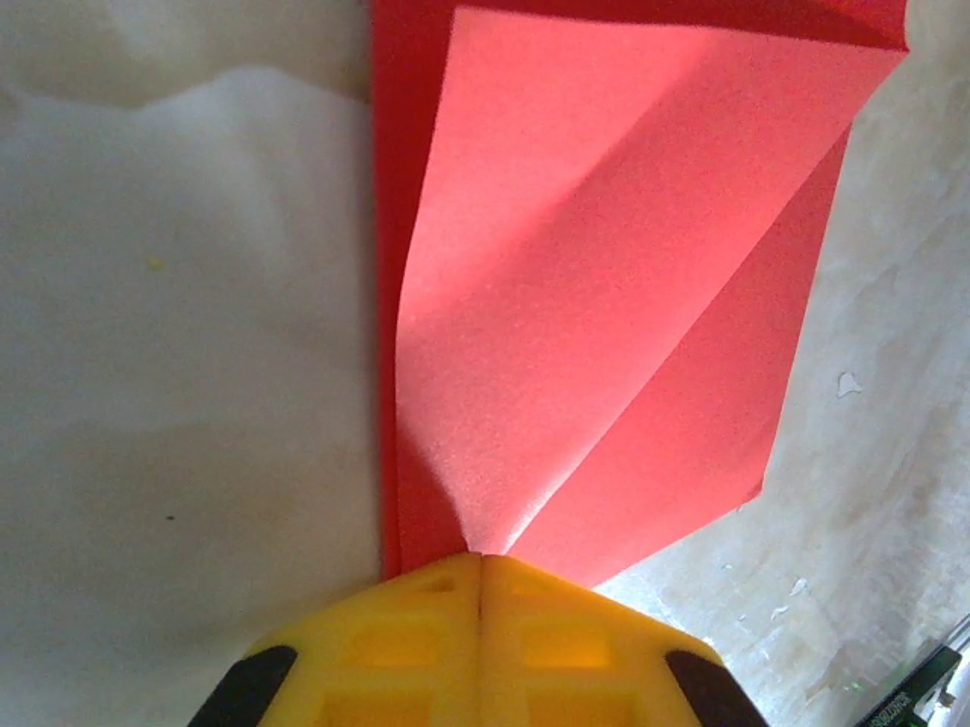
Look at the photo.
how much do we shift the wrist sideways to center the fingers on the paper located at [607, 288]
[inches]
Right: 0.7 inches.
Estimate depth: the paper located at [607, 288]. [inches]
3.3 inches.
